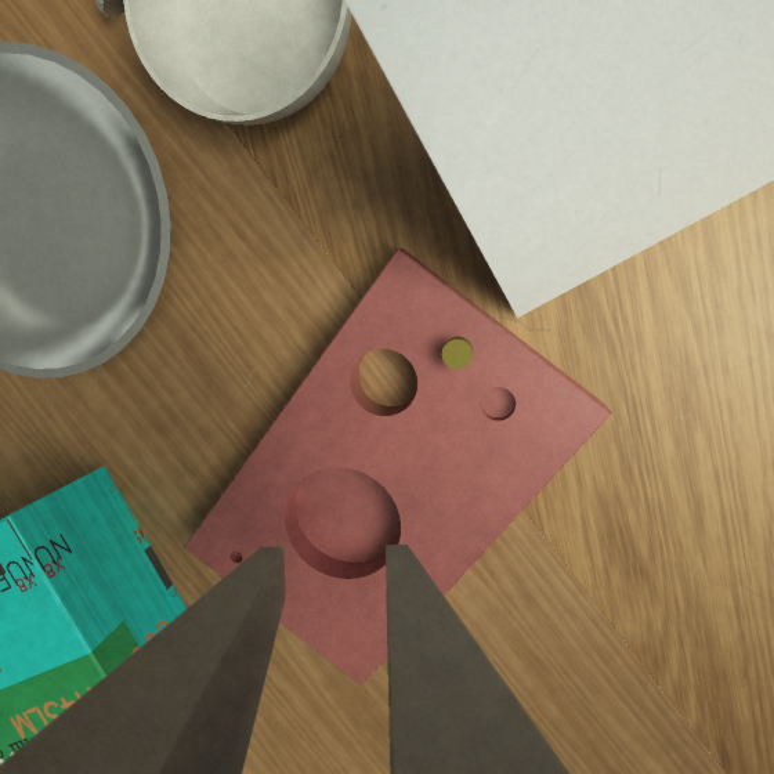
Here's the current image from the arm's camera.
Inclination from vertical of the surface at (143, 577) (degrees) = 0
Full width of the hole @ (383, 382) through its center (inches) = 0.8
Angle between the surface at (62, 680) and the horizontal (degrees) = 0
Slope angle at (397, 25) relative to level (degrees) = 66
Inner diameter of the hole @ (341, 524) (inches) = 1.5
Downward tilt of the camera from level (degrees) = 75
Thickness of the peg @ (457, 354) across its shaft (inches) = 0.3
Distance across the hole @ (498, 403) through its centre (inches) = 0.4
